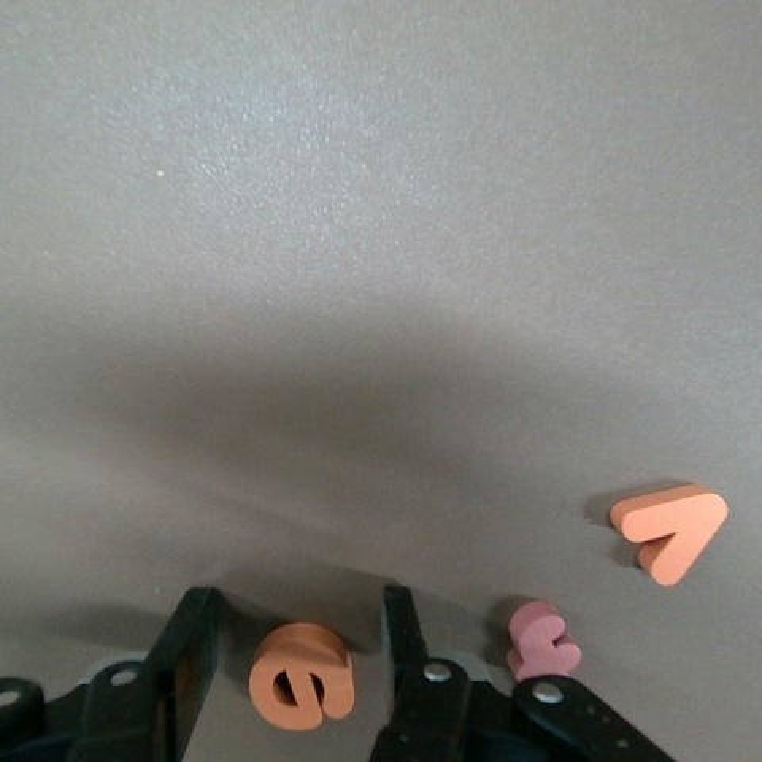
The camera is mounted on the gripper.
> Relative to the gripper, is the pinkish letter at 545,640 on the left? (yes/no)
No.
